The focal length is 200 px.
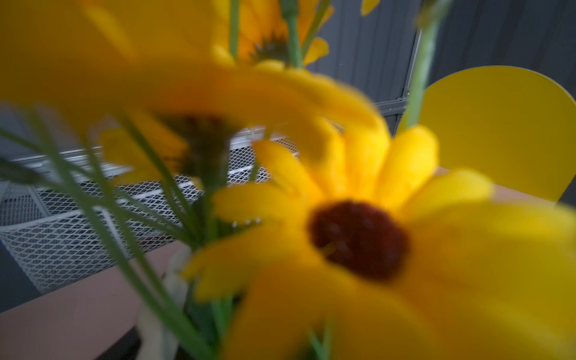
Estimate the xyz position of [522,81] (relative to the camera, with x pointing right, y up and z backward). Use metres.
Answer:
(0.273, 0.108, -0.235)

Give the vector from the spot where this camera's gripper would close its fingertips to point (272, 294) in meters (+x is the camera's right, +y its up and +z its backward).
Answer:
(-0.005, 0.020, 0.038)

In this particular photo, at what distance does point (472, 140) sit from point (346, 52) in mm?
299

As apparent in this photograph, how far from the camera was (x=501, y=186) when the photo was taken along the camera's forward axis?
262 millimetres

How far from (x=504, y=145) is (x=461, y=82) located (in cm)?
9.4

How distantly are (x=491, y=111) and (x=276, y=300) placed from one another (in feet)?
1.144

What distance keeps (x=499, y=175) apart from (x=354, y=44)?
357 mm

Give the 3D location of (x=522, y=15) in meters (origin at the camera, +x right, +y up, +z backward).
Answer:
(0.471, 0.309, -0.405)

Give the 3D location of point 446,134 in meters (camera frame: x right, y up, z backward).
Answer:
(0.236, 0.064, -0.300)

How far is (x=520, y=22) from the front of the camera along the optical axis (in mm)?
410

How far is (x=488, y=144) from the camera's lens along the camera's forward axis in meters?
0.265

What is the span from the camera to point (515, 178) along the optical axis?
0.252 m

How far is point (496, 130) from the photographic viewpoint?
0.257 m

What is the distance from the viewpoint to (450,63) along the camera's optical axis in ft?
1.702

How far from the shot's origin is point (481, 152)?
0.273 m

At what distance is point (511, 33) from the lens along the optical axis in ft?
1.386

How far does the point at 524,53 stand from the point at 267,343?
26.50 inches

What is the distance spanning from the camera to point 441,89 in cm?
29.5
